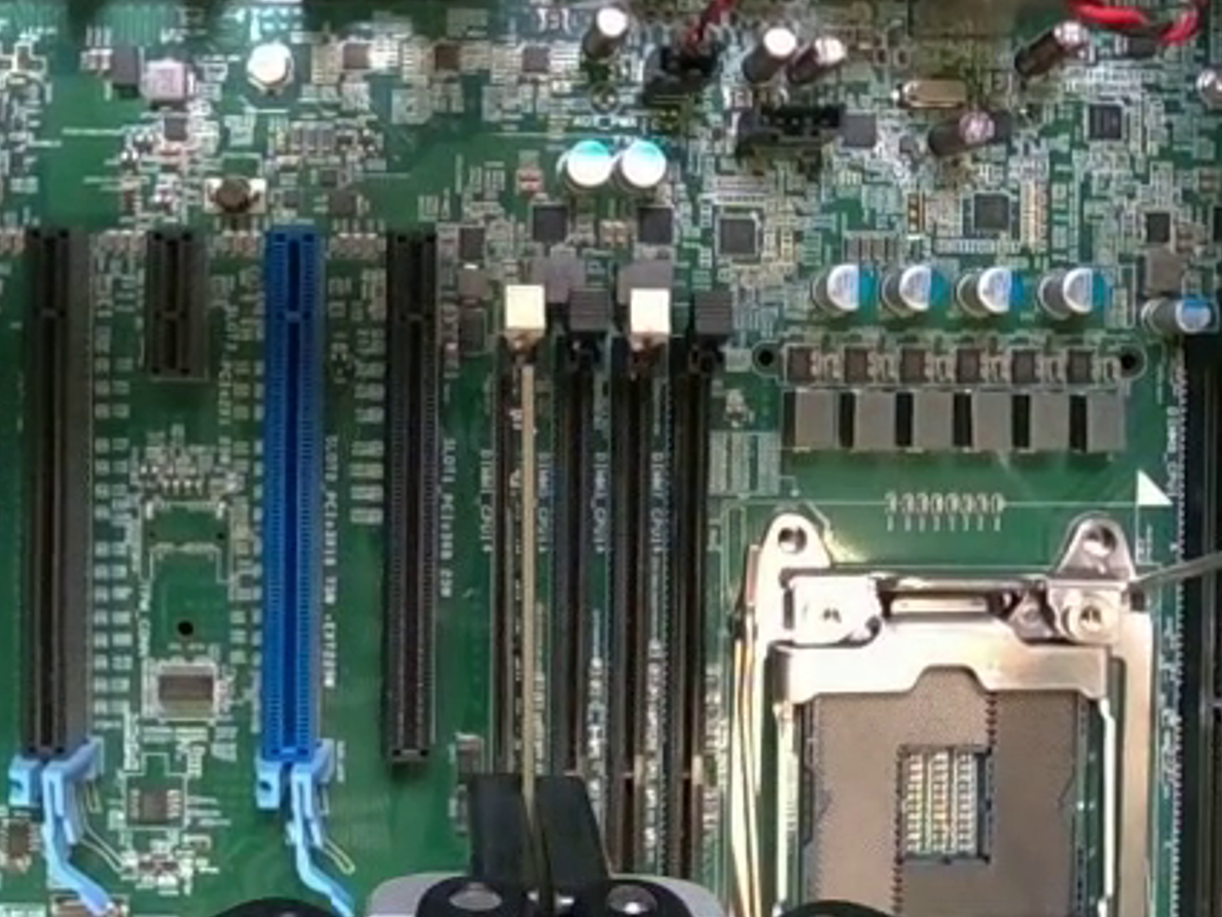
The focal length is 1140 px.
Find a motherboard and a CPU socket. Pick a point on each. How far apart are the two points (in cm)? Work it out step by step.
Motherboard: at (393, 142), depth ~ 20.3 cm
CPU socket: at (952, 759), depth ~ 20.2 cm
Difference across the image ~ 14.9 cm
Depth difference = 20.3 - 20.2 = 0.1 cm
Total distance = sqrt(difference across the image**2 + depth difference**2) = sqrt(14.9**2 + 0.1**2) = 14.9 cm
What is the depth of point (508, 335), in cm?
18.7
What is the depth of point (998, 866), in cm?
20.3
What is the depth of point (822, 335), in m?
0.204
